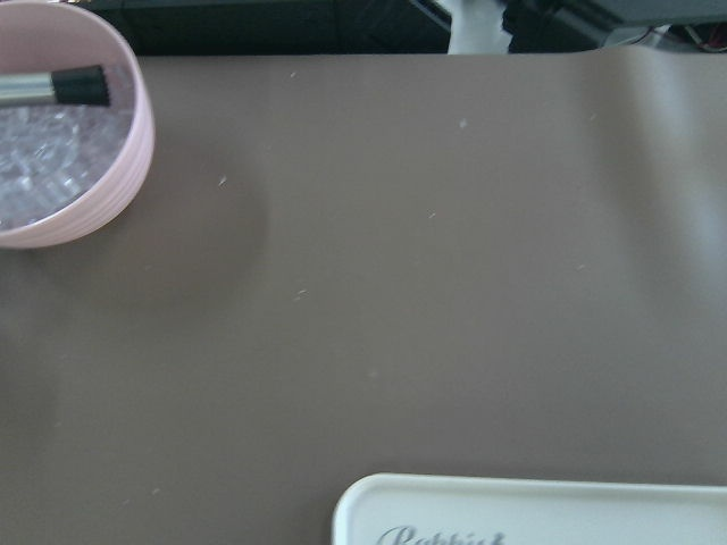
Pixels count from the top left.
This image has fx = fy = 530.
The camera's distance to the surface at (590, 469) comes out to 37.8 centimetres.
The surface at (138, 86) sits 36.5 centimetres from the camera.
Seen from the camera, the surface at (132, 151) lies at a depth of 36.6 centimetres.
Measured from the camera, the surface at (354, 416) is 39.1 centimetres away.
